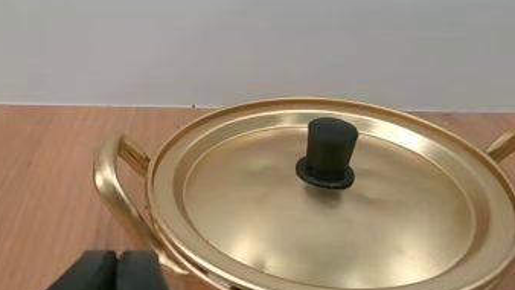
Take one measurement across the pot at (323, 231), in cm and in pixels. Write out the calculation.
Real size: about 15.4 cm
Opposite edges: (113, 211), (501, 276)
Size in pixels = sqrt((501 - 113)^2 + (276 - 211)^2) = 393 px
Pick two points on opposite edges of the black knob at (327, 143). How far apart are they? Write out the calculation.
Real size: about 3.1 cm
Opposite edges: (324, 186), (329, 118)
Size in pixels = sqrt((329 - 324)^2 + (186 - 118)^2) = 68 px
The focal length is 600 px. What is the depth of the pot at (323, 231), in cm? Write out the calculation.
Depth = focal length * real size / size in pixels = 600 * 15.4 / 393 = 23.5 cm
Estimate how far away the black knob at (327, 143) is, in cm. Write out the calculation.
Depth = focal length * real size / size in pixels = 600 * 3.1 / 68 = 27.4 cm
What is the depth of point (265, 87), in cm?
49.4
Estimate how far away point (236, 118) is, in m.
0.330
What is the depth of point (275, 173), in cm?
28.0
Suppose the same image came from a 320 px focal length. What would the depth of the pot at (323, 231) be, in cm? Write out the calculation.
Depth = focal length * real size / size in pixels = 320 * 15.4 / 393 = 12.5 cm
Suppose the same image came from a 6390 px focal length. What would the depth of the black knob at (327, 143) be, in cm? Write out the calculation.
Depth = focal length * real size / size in pixels = 6390 * 3.1 / 68 = 291.3 cm
